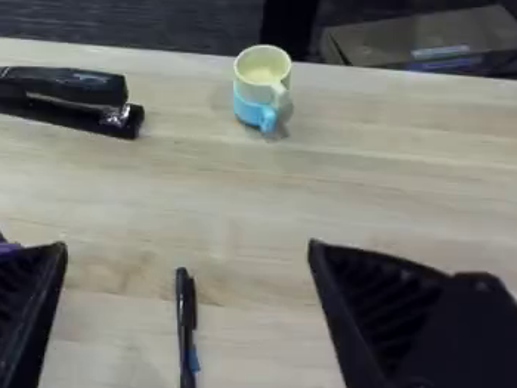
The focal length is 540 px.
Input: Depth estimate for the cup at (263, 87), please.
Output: about 51.5 cm
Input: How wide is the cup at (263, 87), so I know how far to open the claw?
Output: about 5.7 cm
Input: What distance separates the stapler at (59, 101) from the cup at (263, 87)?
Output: about 20.8 cm
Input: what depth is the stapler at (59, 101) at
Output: about 55.8 cm
